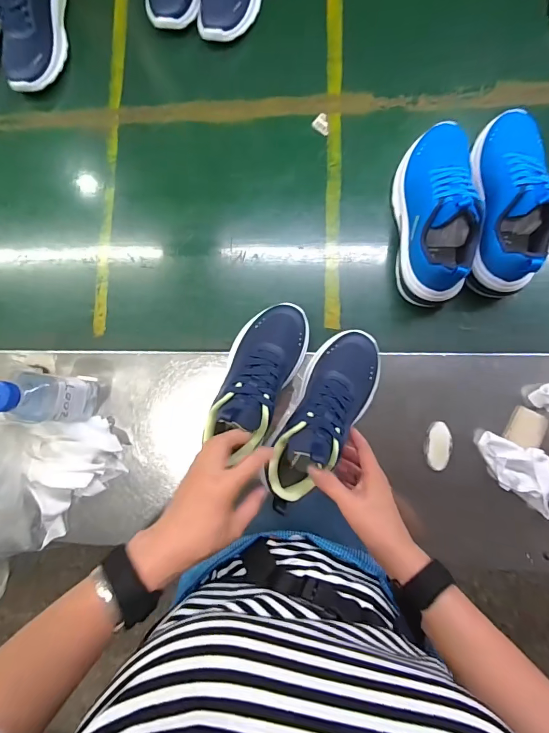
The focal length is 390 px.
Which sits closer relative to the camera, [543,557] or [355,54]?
[543,557]

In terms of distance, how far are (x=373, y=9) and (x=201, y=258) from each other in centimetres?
46.5

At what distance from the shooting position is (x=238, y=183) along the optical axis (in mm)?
570

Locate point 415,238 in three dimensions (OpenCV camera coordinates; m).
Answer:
(0.177, -0.163, 0.487)

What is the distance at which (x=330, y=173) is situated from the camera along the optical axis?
55.7 centimetres

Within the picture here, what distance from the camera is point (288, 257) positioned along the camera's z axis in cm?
55.8

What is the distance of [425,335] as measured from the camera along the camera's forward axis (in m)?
0.549

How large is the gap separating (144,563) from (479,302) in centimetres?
51.7

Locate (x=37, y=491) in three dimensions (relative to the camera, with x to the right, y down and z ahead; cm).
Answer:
(-32.0, 16.6, 51.6)

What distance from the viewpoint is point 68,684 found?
11.69 inches

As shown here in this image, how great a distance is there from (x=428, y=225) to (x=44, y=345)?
562 mm

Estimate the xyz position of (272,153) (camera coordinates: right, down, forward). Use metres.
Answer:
(-0.004, -0.325, 0.564)

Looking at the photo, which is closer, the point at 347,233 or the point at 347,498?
the point at 347,498

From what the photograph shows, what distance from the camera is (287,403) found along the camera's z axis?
0.524 m

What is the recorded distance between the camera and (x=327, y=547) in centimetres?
43.1

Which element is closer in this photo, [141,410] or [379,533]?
[379,533]

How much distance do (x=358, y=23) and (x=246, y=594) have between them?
2.502 ft

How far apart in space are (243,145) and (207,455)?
462mm

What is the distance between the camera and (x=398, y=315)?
54.6cm

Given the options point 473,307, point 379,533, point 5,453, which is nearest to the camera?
point 379,533

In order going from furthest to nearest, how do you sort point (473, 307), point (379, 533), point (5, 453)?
point (473, 307)
point (5, 453)
point (379, 533)

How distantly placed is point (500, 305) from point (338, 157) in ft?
1.026

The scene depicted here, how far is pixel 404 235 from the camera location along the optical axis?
522 mm
